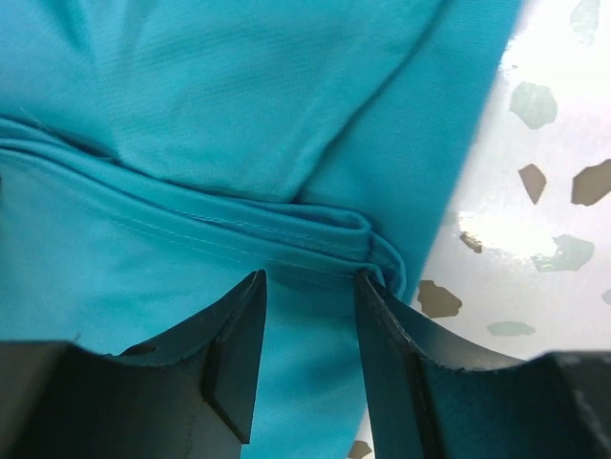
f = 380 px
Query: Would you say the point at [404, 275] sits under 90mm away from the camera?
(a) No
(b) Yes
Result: (a) No
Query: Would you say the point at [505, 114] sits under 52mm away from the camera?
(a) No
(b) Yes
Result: (a) No
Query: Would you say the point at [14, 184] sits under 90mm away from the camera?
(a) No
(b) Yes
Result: (a) No
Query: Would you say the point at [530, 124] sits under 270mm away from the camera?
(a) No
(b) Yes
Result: (b) Yes
